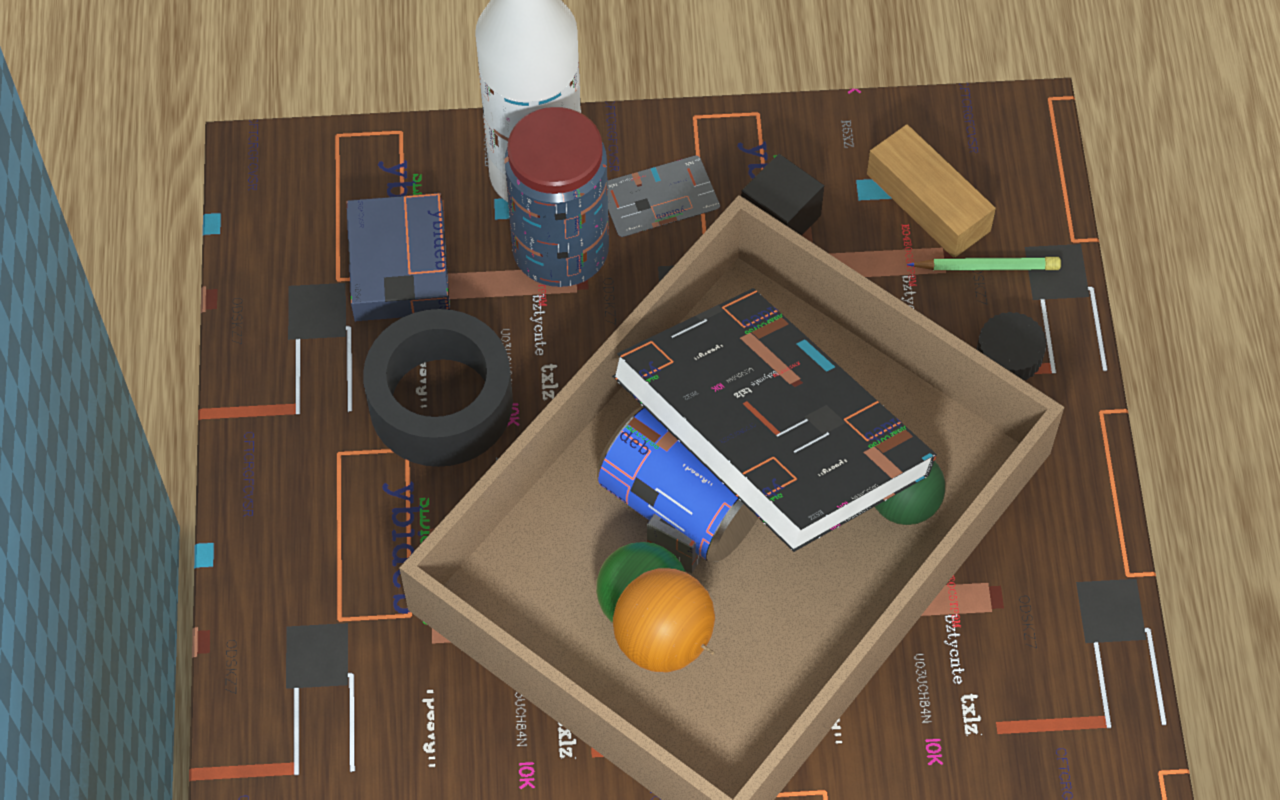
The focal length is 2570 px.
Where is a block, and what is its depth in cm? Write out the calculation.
Location: (930, 191)
Opposite edges: (881, 143), (980, 238)
Size in pixels = √((980 - 881)² + (238 - 143)²) = 137 px
Physical size ≈ 11.0 cm
Depth = focal length · physical size / size in pixels = 2570 · 11.0 / 137 = 206.4 cm
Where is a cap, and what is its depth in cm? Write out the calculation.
Location: (1013, 343)
Opposite edges: (986, 322), (1042, 359)
Size in pixels = √((1042 - 986)² + (359 - 322)²) = 67 px
Physical size ≈ 5.2 cm
Depth = focal length · physical size / size in pixels = 2570 · 5.2 / 67 = 199.5 cm
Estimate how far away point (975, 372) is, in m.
1.92
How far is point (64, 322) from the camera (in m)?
2.21
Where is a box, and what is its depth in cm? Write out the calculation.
Location: (397, 256)
Opposite edges: (349, 260), (445, 253)
Size in pixels = √((445 - 349)² + (260 - 253)²) = 96 px
Physical size ≈ 7.5 cm
Depth = focal length · physical size / size in pixels = 2570 · 7.5 / 96 = 200.8 cm
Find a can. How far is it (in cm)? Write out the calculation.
Location: (672, 486)
Opposite edges: (612, 437), (732, 550)
Size in pixels = √((732 - 612)² + (550 - 437)²) = 165 px
Physical size ≈ 12.1 cm
Depth = focal length · physical size / size in pixels = 2570 · 12.1 / 165 = 188.5 cm
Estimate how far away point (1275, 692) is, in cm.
269.0
